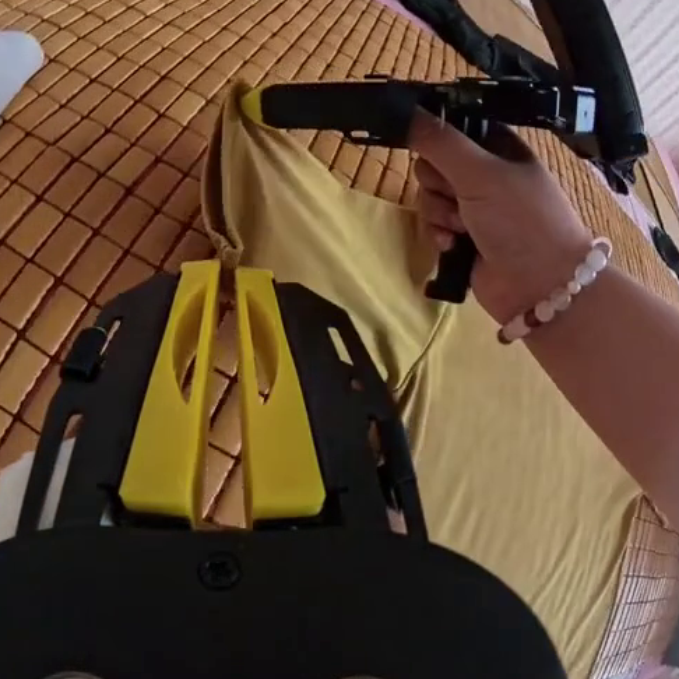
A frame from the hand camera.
The straight-line distance between the surface at <92, 412> and the surface at <152, 569> is 0.036 m.
Measured from the camera, the surface at <90, 467> is 0.061 m away.
Relative to the camera, the surface at <92, 412> sits at a depth of 0.068 m.
How much farther the surface at <349, 443> is than the surface at <387, 565> from the camera: 0.022 m.
